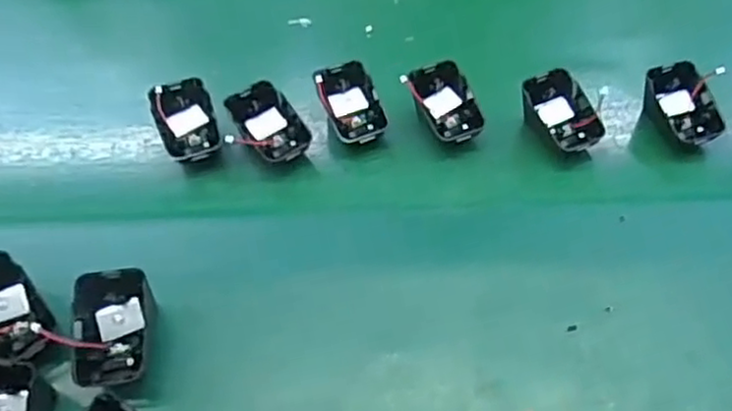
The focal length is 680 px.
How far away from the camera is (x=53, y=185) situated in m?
0.556

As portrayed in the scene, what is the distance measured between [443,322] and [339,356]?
7.0 centimetres

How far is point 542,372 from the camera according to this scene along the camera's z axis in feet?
1.327

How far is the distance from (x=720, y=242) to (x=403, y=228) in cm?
22.4

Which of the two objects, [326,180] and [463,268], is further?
[326,180]

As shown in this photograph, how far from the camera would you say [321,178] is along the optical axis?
0.538m

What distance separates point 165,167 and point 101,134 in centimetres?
7.6

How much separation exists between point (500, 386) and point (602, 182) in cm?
18.8

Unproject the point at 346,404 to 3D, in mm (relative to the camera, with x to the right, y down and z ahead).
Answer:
(-11, 123, 416)

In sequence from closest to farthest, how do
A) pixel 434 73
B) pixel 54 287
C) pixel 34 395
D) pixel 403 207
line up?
pixel 34 395 < pixel 54 287 < pixel 403 207 < pixel 434 73

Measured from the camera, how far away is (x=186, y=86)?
0.569 metres

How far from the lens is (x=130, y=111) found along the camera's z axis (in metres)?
0.609

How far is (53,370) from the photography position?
0.452 m

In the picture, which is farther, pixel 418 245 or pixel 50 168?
pixel 50 168

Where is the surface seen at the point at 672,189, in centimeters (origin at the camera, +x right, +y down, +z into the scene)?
(23.0, -1.2, 48.9)

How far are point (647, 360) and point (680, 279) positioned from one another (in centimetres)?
6.6

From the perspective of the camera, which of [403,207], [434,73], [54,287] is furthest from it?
[434,73]

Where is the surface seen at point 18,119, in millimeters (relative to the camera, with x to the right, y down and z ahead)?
(-294, -72, 617)

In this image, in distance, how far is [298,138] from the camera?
1.778 ft

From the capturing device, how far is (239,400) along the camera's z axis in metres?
0.417

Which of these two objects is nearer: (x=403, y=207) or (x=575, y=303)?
(x=575, y=303)

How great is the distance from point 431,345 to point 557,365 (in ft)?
0.262

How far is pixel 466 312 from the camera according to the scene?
43.7 centimetres
